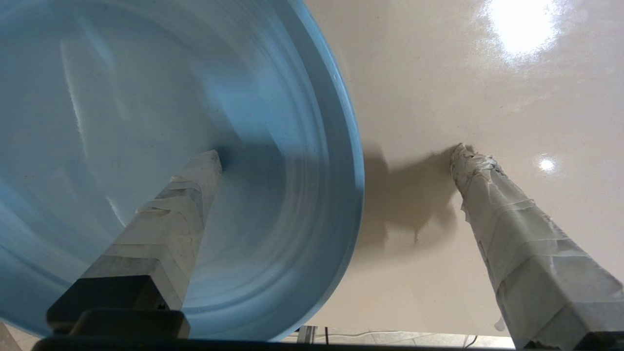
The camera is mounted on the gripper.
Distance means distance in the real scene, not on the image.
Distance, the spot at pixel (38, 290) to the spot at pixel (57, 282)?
1.0 cm
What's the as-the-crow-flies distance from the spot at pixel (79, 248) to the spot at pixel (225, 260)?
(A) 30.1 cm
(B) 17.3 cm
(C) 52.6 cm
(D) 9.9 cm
(D)
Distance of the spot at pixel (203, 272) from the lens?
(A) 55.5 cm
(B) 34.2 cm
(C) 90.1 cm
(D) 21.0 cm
(D)
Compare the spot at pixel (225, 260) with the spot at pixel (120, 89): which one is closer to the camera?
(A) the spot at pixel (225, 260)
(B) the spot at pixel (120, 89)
(B)
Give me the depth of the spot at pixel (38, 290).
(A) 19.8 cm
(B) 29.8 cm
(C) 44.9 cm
(A)
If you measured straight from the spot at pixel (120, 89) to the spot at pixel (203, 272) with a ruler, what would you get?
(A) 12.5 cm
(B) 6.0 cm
(A)
